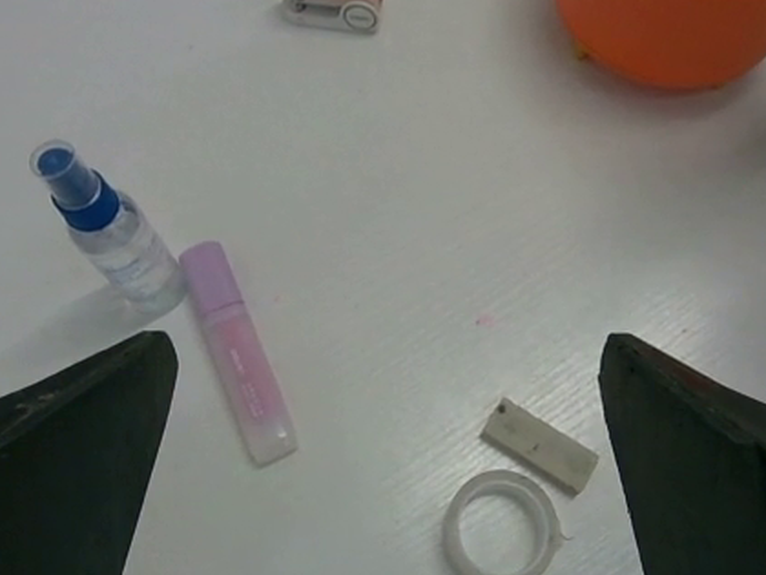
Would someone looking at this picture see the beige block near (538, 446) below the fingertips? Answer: Yep.
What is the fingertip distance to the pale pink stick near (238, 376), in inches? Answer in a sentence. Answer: The pale pink stick near (238, 376) lies roughly 8.7 in from the fingertips.
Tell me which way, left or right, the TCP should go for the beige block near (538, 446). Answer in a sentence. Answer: From the hand's current position, the beige block near (538, 446) is to the right.
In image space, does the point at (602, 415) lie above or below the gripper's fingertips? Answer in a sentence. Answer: The point at (602, 415) appears below the gripper's fingertips in the image.
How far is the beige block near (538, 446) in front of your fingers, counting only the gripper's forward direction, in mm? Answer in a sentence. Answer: Along the gripper's pointing direction, the beige block near (538, 446) lies ahead of the fingertips by 67 mm.
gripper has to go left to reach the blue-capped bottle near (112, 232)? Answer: Yep.
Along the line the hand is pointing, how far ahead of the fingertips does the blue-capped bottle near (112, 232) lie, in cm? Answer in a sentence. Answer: The approach-axis offset between the TCP and the blue-capped bottle near (112, 232) is 11.9 cm.
